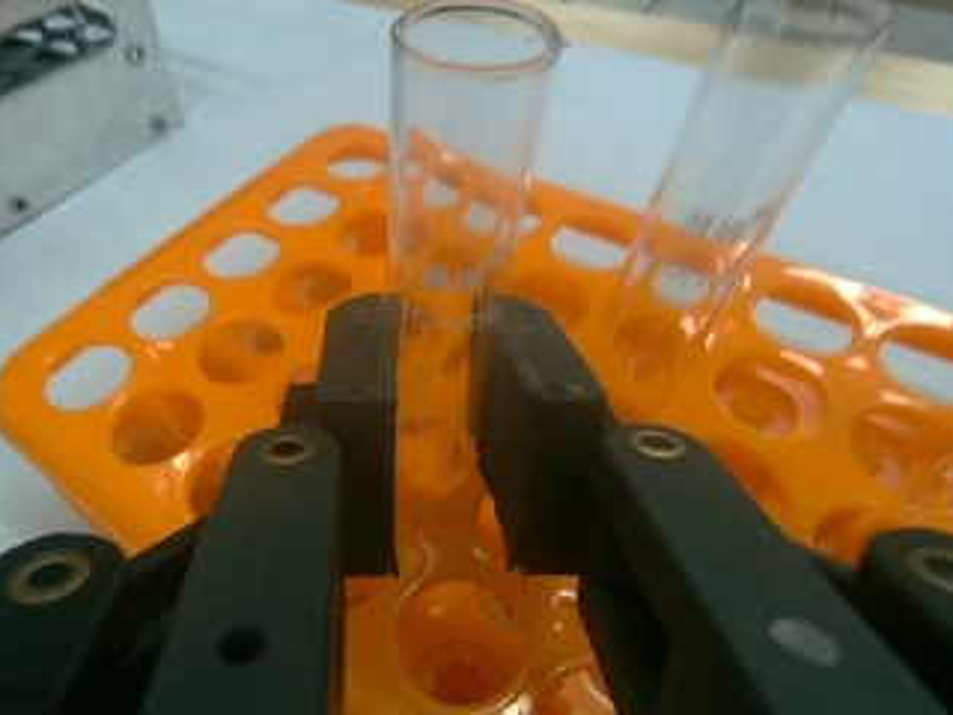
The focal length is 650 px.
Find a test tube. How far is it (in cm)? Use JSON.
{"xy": [796, 49], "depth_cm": 6.4}
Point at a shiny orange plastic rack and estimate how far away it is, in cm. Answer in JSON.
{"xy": [844, 385], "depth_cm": 11.5}
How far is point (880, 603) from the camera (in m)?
0.06
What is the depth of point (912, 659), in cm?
5.5
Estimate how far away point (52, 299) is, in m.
0.22
